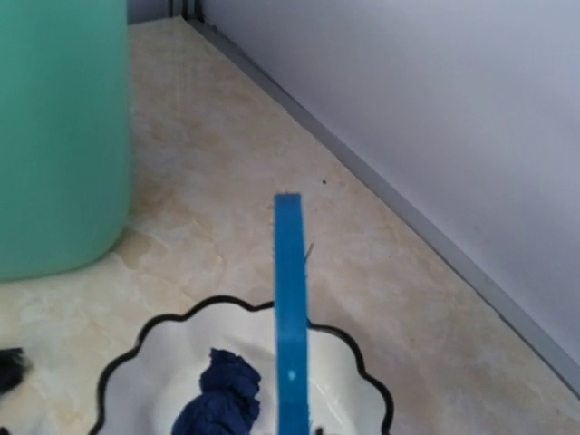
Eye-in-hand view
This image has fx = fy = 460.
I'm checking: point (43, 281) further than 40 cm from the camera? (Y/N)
N

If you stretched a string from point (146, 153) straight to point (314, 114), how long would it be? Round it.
~17 cm

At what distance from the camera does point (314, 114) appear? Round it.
~46 cm

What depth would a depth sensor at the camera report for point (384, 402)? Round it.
~21 cm

